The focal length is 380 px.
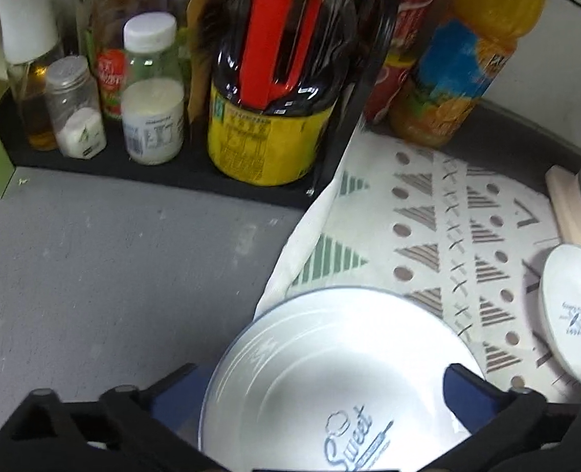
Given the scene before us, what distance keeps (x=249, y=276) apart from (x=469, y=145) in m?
0.312

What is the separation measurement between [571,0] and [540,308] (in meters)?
0.332

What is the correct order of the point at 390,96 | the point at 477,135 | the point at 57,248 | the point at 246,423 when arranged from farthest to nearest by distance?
the point at 477,135, the point at 390,96, the point at 57,248, the point at 246,423

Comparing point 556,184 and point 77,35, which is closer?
point 77,35

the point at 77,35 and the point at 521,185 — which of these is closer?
the point at 77,35

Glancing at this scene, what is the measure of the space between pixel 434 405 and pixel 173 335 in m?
0.199

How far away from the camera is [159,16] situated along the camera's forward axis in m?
0.232

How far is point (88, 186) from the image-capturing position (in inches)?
12.21

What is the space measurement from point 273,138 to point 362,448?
227 millimetres

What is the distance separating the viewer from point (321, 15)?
8.27 inches

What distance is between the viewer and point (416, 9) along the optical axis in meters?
0.293

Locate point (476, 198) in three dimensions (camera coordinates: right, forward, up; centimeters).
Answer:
(20.3, 38.5, 4.5)

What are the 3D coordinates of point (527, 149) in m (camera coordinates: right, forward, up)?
(0.317, 0.438, 0.127)

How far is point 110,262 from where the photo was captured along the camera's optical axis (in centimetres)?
27.9

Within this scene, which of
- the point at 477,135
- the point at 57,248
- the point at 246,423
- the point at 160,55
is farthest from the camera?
the point at 477,135

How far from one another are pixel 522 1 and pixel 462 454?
1.142 ft

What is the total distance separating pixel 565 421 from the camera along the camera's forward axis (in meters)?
0.069

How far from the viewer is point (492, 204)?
0.385m

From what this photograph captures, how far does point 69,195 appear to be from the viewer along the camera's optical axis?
0.302 m

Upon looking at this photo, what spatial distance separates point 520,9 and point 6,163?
1.583 feet

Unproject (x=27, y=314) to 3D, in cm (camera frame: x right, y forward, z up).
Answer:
(-20.9, 24.4, -5.4)

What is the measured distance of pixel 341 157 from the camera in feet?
0.906
